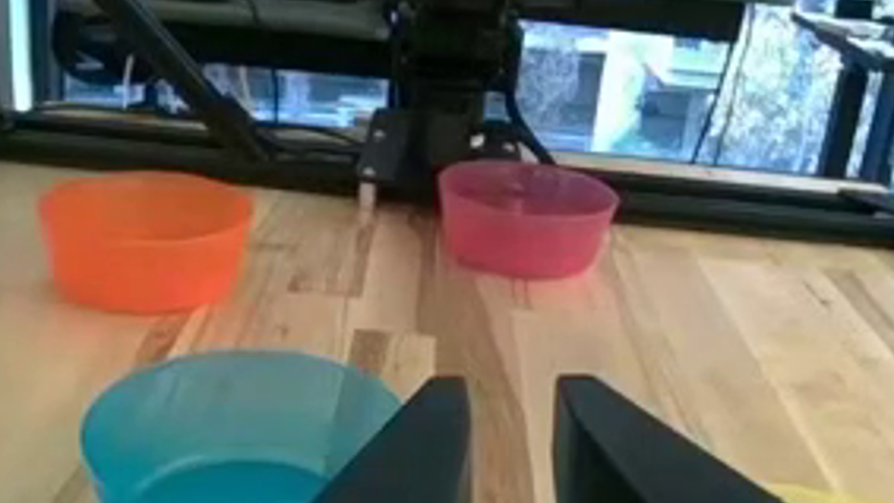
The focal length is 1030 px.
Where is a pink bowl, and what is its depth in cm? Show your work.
Location: (551, 229)
Endpoints: (443, 219), (611, 219)
Span in the image = 611 - 443 = 168 px
True span: about 10.7 cm
Depth = focal length * true span / span in the image = 1030 * 10.7 / 168 = 65.6 cm
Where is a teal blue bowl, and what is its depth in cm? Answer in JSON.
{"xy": [229, 428], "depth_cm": 41.1}
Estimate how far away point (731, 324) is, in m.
0.622
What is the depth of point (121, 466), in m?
0.377
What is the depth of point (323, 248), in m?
0.674
